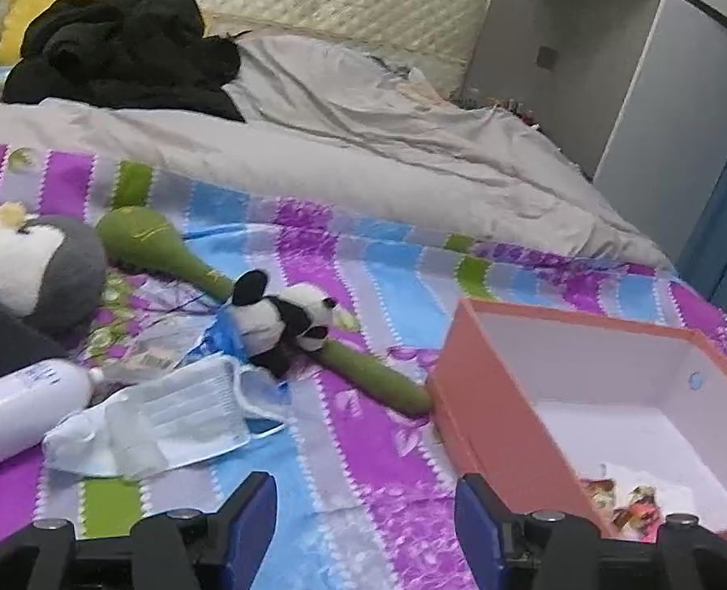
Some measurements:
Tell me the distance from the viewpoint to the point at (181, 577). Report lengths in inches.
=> Somewhere near 3.0 in.
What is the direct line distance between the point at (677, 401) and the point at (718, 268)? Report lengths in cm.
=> Straight line: 207.9 cm.
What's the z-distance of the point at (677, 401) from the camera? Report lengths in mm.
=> 670 mm.
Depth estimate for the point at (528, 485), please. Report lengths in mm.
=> 414 mm from the camera.
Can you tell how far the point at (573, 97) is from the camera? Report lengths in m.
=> 2.189 m from the camera.
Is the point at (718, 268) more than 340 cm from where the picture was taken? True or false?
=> false
